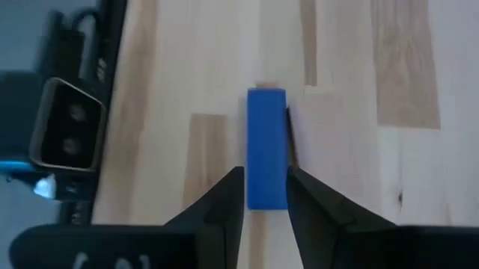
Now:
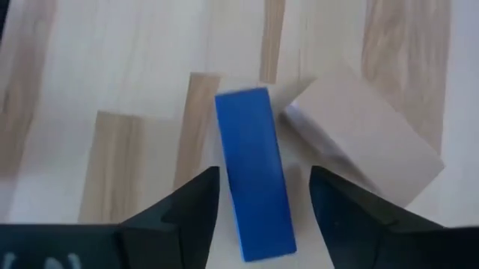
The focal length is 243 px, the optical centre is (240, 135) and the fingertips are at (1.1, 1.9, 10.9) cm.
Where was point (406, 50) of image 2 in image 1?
[404, 59]
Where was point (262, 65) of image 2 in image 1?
[305, 73]
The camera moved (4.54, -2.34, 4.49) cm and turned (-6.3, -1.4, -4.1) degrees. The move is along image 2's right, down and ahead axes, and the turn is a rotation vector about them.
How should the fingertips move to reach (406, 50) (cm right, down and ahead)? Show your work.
Match in image 1: (404, 59)
Lens distortion: small
Without the rotation = (404, 59) rotated by (6.3, 1.4, 4.1) degrees = (426, 40)
Shift in x = 426 - 406 = 20 px
Pixels from centre = 426 - 240 = 186 px
Depth = (focal length * move right - pixels from centre * move ahead) / shift = (243 * 4.54 - 186 * 4.49) / 20 = (1103.22 - 835.14) / 20 = 268.08 / 20 = 13.4 cm
Right of the camera = (x - centre x) * depth / focal length = (406 - 240) * 13.4 / 243 = 9.2 cm
Down from the camera = (y - centre y) * depth / focal length = (50 - 135) * 13.4 / 243 = -4.7 cm
From the fingertips = (right, down, depth) - fingertips = (9.2, -4.7, 13.4) - (1.1, 1.9, 10.9) = (8.1, -6.6, 2.5) cm
Would closing now pinch that exact spot? no
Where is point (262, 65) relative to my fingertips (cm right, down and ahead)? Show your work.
Match in image 1: (305, 73)
Lens distortion: small
Without the rotation = (305, 73) rotated by (6.3, 1.4, 4.1) degrees = (319, 48)
Shift in x = 319 - 262 = 57 px
Pixels from centre = 319 - 240 = 79 px
Depth = (focal length * move right - pixels from centre * move ahead) / shift = (243 * 4.54 - 79 * 4.49) / 57 = (1103.22 - 354.71) / 57 = 748.51 / 57 = 13.1 cm
Right of the camera = (x - centre x) * depth / focal length = (262 - 240) * 13.1 / 243 = 1.2 cm
Down from the camera = (y - centre y) * depth / focal length = (65 - 135) * 13.1 / 243 = -3.8 cm
From the fingertips = (right, down, depth) - fingertips = (1.2, -3.8, 13.1) - (1.1, 1.9, 10.9) = (0.1, -5.7, 2.2) cm
Would closing now pinch that exact spot? no
